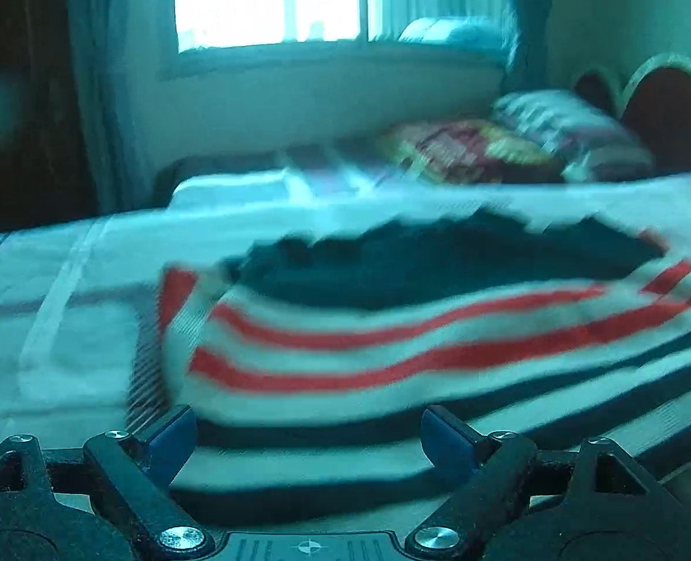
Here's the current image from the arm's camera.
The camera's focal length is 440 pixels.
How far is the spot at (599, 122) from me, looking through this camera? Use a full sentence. The image puts the spot at (599, 122) at a depth of 146 cm.
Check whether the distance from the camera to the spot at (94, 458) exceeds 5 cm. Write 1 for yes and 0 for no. 1
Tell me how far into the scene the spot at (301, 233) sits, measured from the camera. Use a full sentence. Seen from the camera, the spot at (301, 233) lies at a depth of 38 cm.
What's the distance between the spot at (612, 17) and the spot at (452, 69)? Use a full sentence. The straight-line distance between the spot at (612, 17) and the spot at (452, 69) is 94 cm.
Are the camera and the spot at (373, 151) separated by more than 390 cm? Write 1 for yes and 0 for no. 0
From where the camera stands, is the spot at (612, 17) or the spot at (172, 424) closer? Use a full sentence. Comparing the spot at (612, 17) with the spot at (172, 424), the nearer to the camera is the spot at (172, 424).
